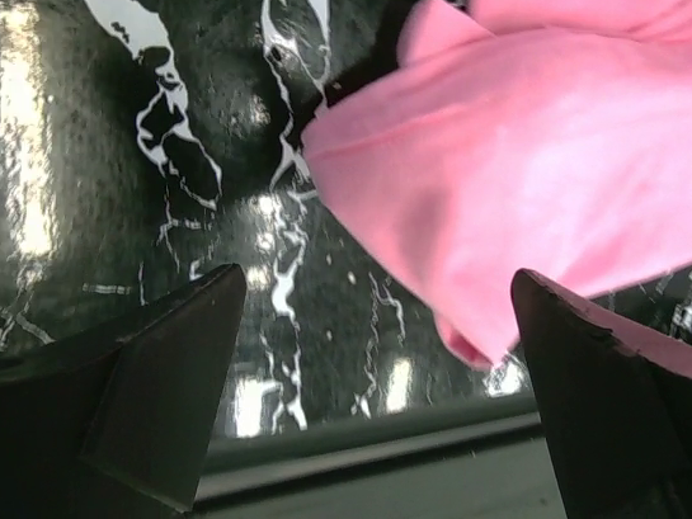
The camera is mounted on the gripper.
What lateral offset separates the pink cloth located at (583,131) from the gripper's fingertips in inches? Tell me briefly. -> Should be 3.2 inches right.
By how much should the gripper move forward to bring its tips level with the pink cloth in inches? Tell me briefly. -> 2.8 inches more.
